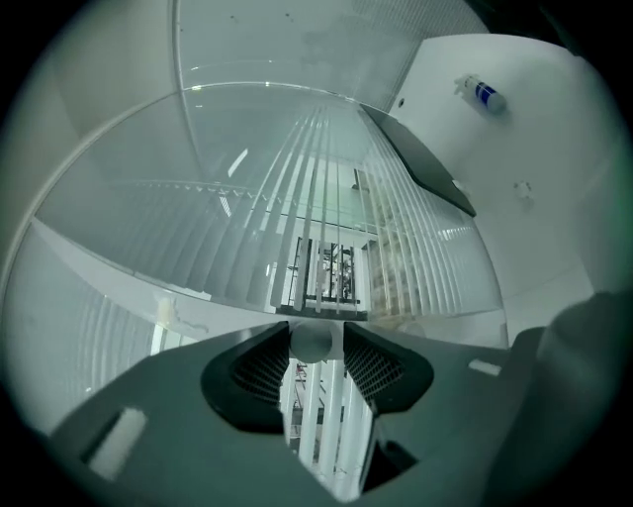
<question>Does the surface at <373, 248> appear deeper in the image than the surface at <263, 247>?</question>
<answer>Yes.</answer>
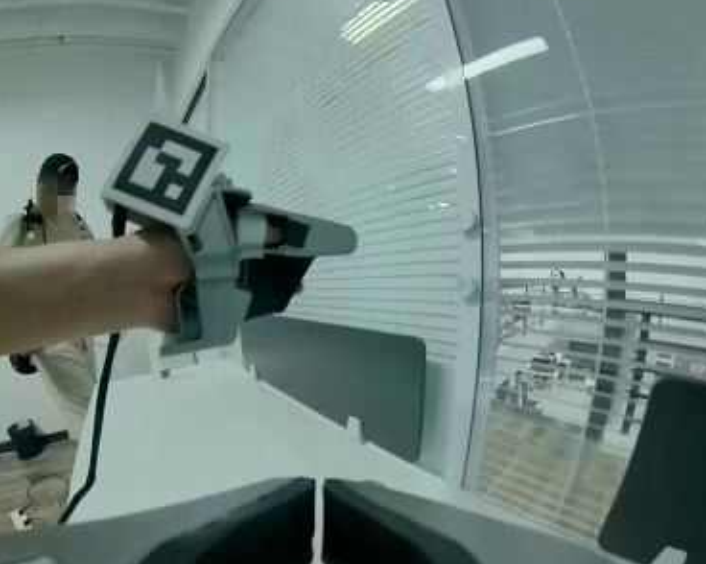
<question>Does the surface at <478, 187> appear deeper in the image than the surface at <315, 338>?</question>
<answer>No.</answer>
